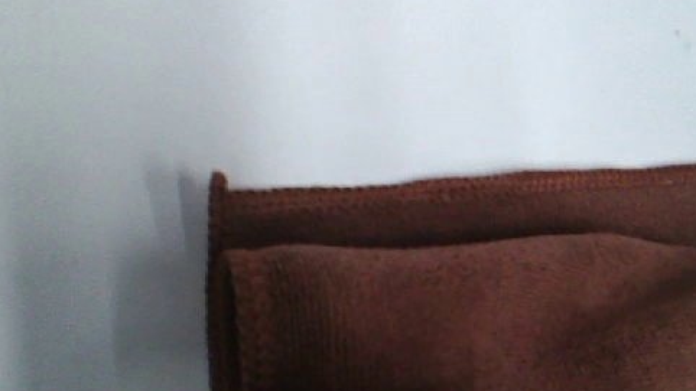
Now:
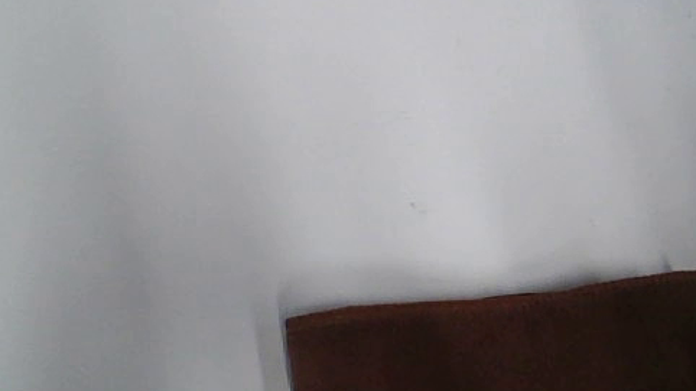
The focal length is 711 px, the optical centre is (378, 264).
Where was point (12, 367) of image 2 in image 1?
[232, 131]
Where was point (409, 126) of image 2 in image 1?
out of view
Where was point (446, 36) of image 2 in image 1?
out of view
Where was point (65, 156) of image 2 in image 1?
out of view
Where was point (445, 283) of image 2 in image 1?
out of view
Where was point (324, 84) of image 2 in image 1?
out of view
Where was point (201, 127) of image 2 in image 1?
out of view
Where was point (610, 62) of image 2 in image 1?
out of view
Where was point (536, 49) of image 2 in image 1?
out of view
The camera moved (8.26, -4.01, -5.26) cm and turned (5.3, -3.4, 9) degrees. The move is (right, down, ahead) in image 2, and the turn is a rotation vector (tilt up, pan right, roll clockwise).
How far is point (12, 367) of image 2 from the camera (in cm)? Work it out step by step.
In image 1: (232, 131)
Lens distortion: small
Without the rotation = (232, 131) rotated by (-5.3, 3.4, -9) degrees = (263, 219)
Parallax in x = 263 - 12 = 251 px
Pixels from centre = 263 - 378 = -115 px
Depth = (focal length * move right - pixels from centre * move ahead) / parallax = (711 * 8.26 - (-115) * (-5.26)) / 251 = (5872.86 - 604.9) / 251 = 5267.96 / 251 = 21.0 cm
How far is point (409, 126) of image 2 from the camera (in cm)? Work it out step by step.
In image 1: out of view, so can't triangulate
Depth: about 27.7 cm
